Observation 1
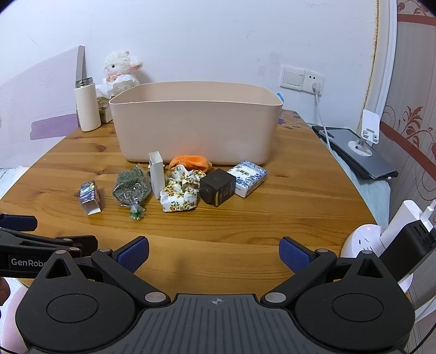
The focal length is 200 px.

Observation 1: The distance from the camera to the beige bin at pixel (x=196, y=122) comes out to 12 inches.
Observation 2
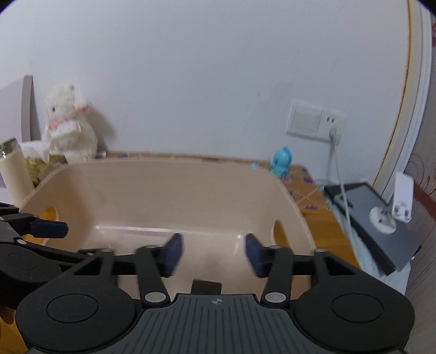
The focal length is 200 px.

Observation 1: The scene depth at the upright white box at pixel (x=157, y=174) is 10 inches.
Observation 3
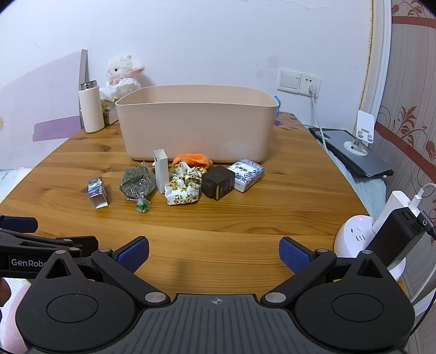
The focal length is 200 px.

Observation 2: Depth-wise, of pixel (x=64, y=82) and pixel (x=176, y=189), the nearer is pixel (x=176, y=189).
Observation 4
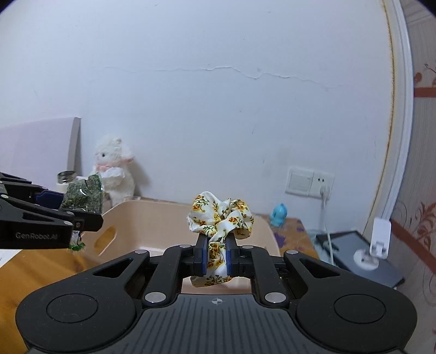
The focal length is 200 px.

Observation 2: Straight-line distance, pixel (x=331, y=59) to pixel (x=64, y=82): 28 inches.
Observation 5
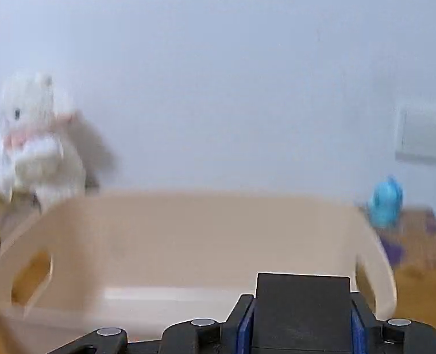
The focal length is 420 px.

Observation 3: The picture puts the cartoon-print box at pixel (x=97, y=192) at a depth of 10 inches.
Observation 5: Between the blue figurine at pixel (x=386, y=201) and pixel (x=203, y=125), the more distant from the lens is pixel (x=203, y=125).
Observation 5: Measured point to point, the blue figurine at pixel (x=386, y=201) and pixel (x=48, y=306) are 18 inches apart.
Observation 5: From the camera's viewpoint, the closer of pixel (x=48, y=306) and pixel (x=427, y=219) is pixel (x=48, y=306).
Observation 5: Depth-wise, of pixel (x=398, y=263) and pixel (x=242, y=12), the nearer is pixel (x=398, y=263).
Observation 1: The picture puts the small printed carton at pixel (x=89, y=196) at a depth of 10 inches.
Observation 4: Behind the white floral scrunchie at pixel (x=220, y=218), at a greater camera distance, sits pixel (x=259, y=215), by 21 inches.
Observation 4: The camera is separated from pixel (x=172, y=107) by 23 inches.
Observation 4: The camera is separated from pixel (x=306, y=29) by 18 inches.
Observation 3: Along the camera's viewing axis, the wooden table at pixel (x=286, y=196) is 12 inches out.
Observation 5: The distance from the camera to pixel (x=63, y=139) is 26 inches.
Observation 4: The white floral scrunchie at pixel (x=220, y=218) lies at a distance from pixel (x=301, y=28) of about 27 inches.
